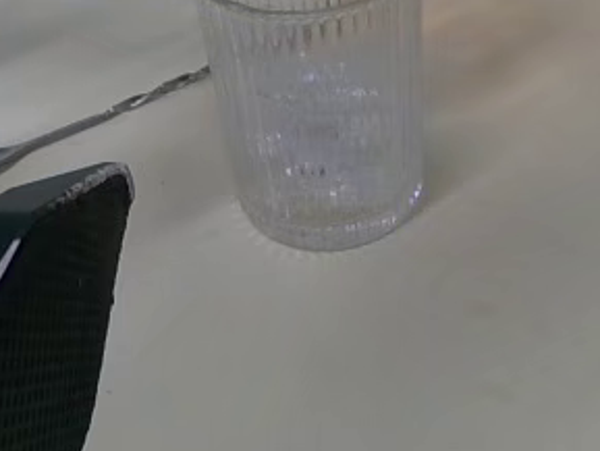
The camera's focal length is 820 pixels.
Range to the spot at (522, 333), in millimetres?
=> 244 mm.
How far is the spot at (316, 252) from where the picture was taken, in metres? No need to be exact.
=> 0.27 m.
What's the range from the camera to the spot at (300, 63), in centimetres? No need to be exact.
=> 22 cm.
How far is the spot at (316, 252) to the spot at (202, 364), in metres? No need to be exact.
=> 0.05 m.
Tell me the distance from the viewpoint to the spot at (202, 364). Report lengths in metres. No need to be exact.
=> 0.25 m.
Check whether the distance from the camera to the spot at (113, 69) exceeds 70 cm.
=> No.
